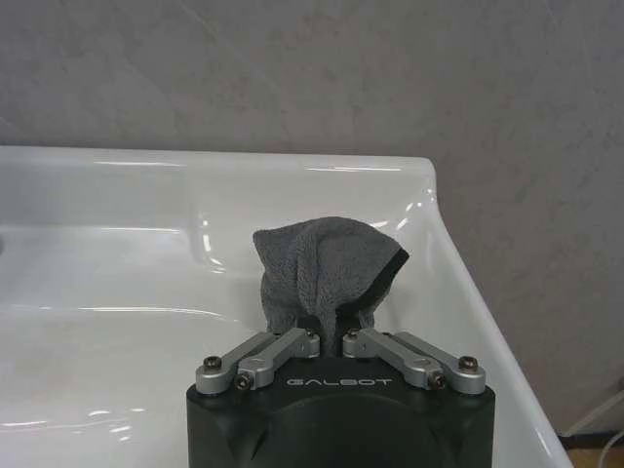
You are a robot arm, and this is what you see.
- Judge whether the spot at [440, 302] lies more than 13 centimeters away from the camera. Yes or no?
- yes
